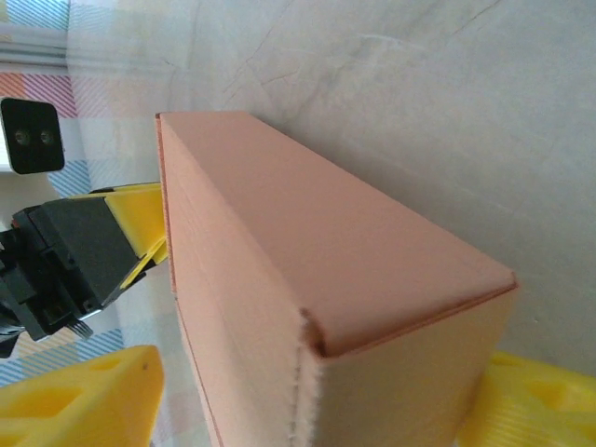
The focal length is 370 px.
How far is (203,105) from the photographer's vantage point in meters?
0.23

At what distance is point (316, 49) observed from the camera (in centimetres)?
13.8

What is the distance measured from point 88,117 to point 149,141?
32.9 cm

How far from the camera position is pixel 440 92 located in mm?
101

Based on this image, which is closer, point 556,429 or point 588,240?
point 556,429

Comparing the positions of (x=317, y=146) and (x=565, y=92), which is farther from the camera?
(x=317, y=146)

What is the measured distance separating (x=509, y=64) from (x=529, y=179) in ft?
0.09

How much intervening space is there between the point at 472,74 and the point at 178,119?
0.10m

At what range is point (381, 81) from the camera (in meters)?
0.12

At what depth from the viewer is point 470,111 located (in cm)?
9.5

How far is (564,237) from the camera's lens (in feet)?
0.27

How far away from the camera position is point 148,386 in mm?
86

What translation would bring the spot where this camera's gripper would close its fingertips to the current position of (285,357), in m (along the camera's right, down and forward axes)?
(-0.003, -0.013, -0.032)

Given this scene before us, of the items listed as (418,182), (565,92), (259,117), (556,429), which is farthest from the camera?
(259,117)

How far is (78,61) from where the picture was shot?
1.876ft

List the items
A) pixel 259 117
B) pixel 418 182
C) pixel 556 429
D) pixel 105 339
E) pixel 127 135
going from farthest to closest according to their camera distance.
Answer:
pixel 105 339 → pixel 127 135 → pixel 259 117 → pixel 418 182 → pixel 556 429

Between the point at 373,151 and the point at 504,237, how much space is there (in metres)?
0.05

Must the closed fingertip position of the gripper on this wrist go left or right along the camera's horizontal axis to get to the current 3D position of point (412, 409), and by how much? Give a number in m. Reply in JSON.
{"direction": "right", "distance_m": 0.020}

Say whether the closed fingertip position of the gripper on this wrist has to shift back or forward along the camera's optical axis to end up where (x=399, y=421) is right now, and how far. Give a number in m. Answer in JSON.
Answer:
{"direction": "back", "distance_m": 0.027}

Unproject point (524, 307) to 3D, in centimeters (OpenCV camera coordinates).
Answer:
(5.9, 2.1, 9.2)

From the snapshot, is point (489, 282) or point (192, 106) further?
point (192, 106)

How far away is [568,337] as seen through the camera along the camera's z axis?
85 millimetres

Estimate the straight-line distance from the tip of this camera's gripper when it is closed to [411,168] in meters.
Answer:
0.07

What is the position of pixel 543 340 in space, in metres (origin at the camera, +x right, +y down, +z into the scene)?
(0.062, 0.029, 0.090)

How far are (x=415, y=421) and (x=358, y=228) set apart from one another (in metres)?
0.04

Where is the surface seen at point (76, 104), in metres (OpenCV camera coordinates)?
(-0.393, -0.218, 0.658)
